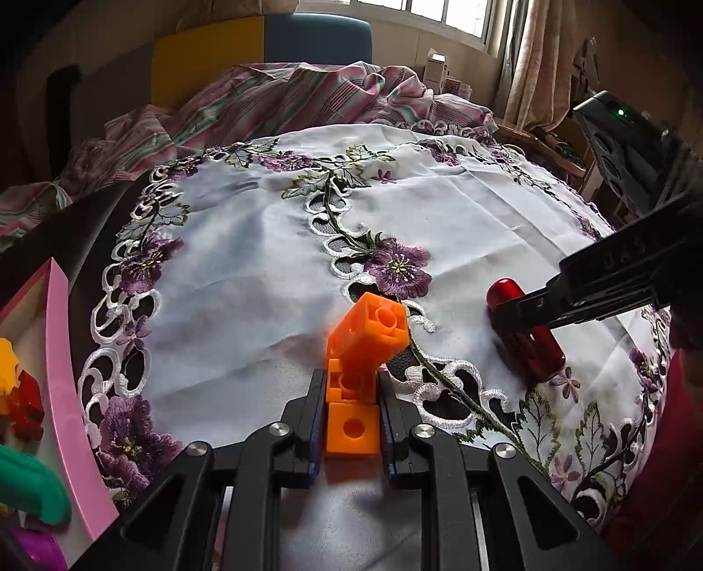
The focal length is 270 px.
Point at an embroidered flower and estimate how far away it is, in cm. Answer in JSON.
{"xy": [394, 262], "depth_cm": 18.7}
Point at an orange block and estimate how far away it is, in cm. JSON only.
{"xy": [352, 425], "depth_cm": 9.6}
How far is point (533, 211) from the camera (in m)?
0.287
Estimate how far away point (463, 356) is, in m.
0.141
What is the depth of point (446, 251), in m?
0.203
